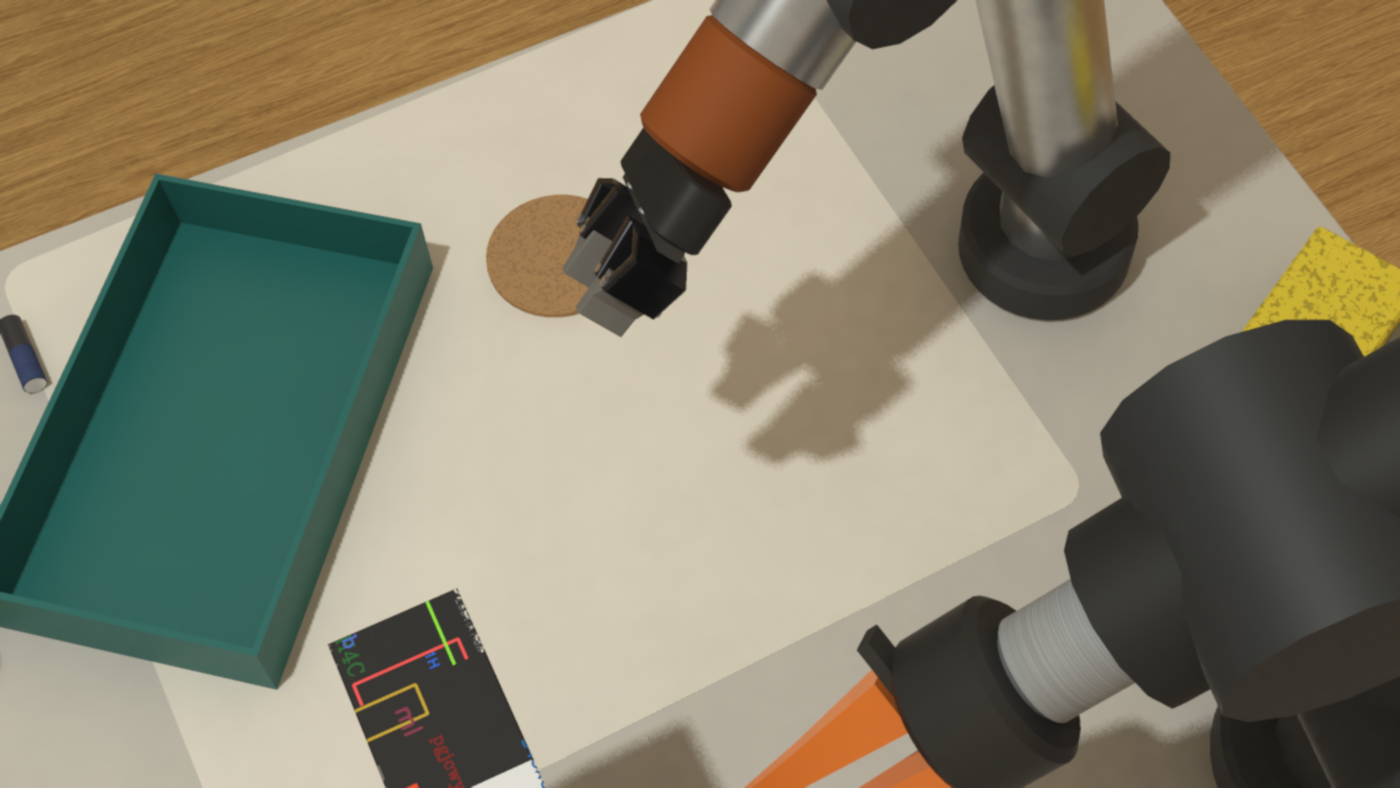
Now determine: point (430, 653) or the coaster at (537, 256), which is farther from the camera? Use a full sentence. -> Looking at point (430, 653) and the coaster at (537, 256), the one further back is the coaster at (537, 256).
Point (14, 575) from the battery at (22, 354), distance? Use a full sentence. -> The vector from point (14, 575) to the battery at (22, 354) has a length of 5.5 in.
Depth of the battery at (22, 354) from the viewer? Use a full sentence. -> Looking through the camera, the battery at (22, 354) is about 44.6 in away.
